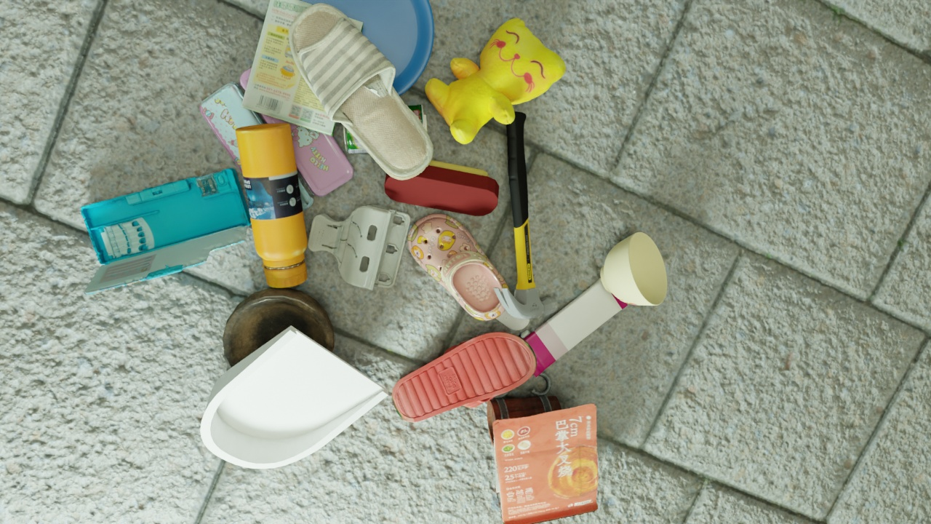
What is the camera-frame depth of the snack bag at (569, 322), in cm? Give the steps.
Edge pixels: (534, 374), (624, 303)
Actual size across the view: about 19.0 cm
Size in the image = sqrt((624 - 534)^2 + (374 - 303)^2) = 115 px
Focal length: about 670 px
Depth = focal length * actual size / size in the image = 670 * 19.0 / 115 = 110.7 cm
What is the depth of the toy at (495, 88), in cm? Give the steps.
Edge pixels: (450, 131), (558, 55)
Actual size across the view: about 19.7 cm
Size in the image = sqrt((558 - 450)^2 + (131 - 55)^2) = 132 px
Depth = focal length * actual size / size in the image = 670 * 19.7 / 132 = 100.0 cm
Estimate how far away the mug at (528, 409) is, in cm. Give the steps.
Edge pixels: (488, 432), (558, 398)
Actual size across the view: about 12.7 cm
Size in the image = sqrt((558 - 488)^2 + (432 - 398)^2) = 78 px
Depth = focal length * actual size / size in the image = 670 * 12.7 / 78 = 109.1 cm
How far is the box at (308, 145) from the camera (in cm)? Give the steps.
Edge pixels: (202, 101), (346, 182)
Actual size across the view: about 24.7 cm
Size in the image = sqrt((346 - 202)^2 + (182 - 101)^2) = 165 px
Depth = focal length * actual size / size in the image = 670 * 24.7 / 165 = 100.3 cm
